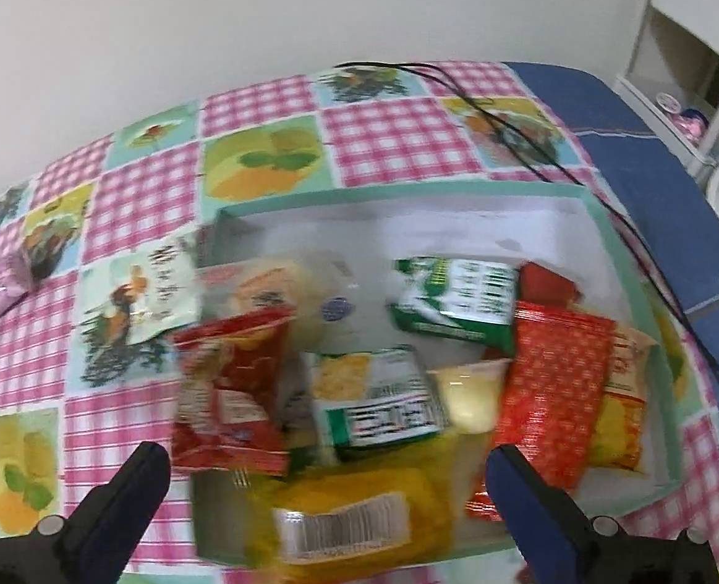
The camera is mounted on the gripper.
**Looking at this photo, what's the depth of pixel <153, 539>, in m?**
Its depth is about 0.169 m.

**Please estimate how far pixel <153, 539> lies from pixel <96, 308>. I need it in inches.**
It's about 7.3 in.

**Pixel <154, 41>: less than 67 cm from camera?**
Yep.

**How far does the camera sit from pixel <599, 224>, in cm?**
25.4 cm or so.

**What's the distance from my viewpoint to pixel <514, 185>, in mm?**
Approximately 264 mm.

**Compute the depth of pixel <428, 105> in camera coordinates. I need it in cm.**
Depth: 35.4 cm.

